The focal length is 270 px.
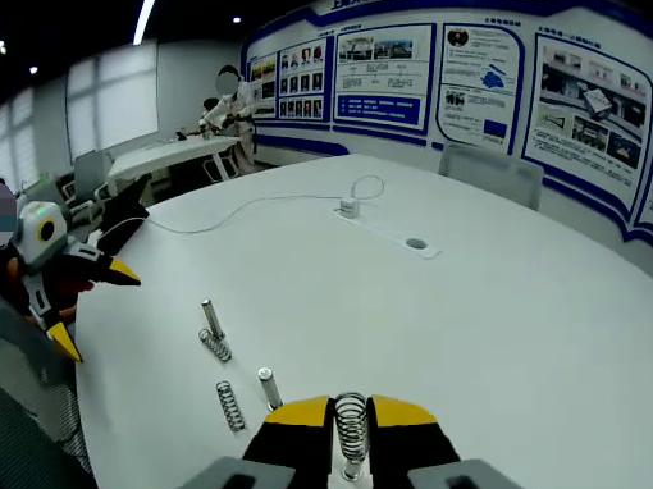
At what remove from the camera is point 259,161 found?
4453mm

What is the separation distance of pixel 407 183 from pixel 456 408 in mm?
754

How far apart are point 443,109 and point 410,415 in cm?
235.0

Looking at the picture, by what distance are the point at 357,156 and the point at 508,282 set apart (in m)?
0.980

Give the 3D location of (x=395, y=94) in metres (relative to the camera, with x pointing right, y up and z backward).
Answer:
(0.589, 1.404, -2.153)

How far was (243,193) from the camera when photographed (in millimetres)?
742

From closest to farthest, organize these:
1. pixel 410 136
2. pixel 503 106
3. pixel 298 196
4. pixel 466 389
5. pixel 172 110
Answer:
pixel 466 389 → pixel 298 196 → pixel 503 106 → pixel 410 136 → pixel 172 110

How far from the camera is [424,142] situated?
7.077 feet

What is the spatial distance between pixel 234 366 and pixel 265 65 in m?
4.339

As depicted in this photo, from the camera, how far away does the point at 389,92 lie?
2192mm

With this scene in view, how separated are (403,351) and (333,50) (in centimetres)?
314.5

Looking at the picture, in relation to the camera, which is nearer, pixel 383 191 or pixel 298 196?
pixel 298 196

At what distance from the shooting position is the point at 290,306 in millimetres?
343

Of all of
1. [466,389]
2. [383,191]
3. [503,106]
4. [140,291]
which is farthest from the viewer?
[503,106]

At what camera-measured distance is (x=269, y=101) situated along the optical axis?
3635 mm

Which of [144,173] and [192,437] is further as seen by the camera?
[144,173]

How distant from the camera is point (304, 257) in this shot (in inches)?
17.51

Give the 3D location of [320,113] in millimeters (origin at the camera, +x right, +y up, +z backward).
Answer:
(-97, 1571, -2956)

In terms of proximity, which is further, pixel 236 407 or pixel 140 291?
pixel 140 291

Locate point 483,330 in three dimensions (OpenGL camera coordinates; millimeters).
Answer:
(202, -109, -293)

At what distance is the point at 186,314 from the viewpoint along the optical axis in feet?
1.069

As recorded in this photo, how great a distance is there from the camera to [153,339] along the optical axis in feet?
0.920

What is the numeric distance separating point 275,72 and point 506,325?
4.093 m
